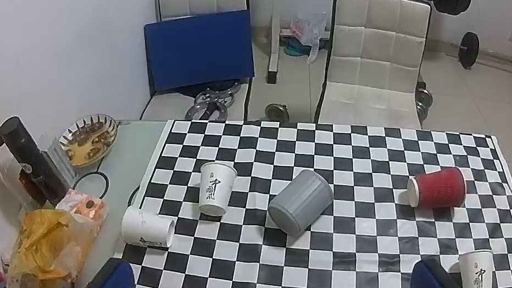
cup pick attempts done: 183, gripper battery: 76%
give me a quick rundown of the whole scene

A table with a black and white checkered cloth has several paper-style cups on it, some upright and some tipped over. Clutter including a bowl and a plastic bag sits at the left side. Light-coloured chairs are behind the table, one with a blue panel resting on it.

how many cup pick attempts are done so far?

183 cup pick attempts are done.

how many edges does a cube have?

12 edges

Length of the straight line joining the grey cup at (300,208) and the snack dish at (88,140)?

Approximately 569 mm.

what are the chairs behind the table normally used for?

They're normally used for sitting on.

how long the grey cup at (300,208) is?

Approximately 120 mm.

How much is the width of the grey cup at (300,208)?

Approximately 82 mm.

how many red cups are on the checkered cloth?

Just one

